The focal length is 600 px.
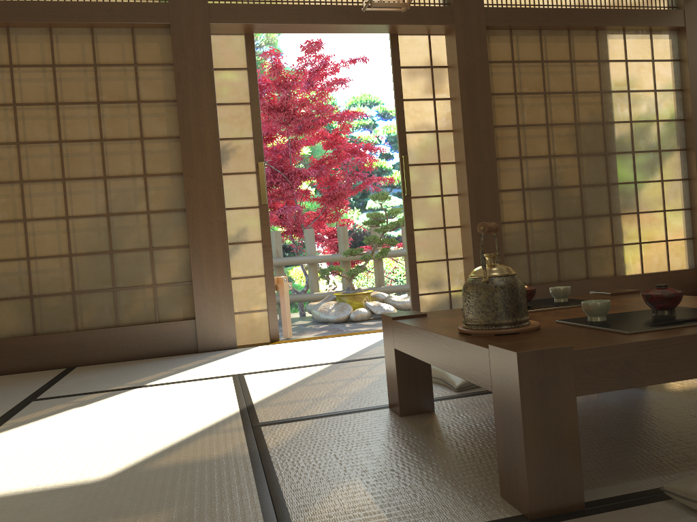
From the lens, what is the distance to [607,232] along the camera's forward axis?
4.89 meters

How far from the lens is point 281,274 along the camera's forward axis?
697 centimetres

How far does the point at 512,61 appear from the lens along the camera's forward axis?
4.70 m

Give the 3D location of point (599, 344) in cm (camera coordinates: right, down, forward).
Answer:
(54, 18, 131)

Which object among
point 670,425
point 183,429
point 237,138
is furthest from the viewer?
point 237,138

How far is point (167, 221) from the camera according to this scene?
4.12m

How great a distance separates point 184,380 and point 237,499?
1.72 meters

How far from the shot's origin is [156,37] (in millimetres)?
4111

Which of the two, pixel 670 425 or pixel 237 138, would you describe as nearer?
pixel 670 425

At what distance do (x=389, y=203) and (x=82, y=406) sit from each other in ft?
28.5

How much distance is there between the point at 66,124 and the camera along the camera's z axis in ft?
13.0

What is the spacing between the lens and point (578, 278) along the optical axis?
4830mm

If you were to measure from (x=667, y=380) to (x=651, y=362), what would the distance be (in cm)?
6

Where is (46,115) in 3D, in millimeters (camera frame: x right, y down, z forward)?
(-1975, -951, 3949)

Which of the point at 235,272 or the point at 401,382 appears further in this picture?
the point at 235,272

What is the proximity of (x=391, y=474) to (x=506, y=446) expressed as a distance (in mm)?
367

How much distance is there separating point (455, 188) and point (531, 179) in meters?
0.60

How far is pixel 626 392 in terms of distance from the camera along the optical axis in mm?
2173

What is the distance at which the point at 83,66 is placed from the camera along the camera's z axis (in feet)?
13.1

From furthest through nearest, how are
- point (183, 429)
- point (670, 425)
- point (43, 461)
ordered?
point (183, 429)
point (43, 461)
point (670, 425)

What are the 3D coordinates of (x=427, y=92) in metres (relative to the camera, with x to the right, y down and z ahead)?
(0.61, -1.31, 4.67)

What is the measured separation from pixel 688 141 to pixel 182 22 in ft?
13.5

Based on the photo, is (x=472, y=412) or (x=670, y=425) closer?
(x=670, y=425)
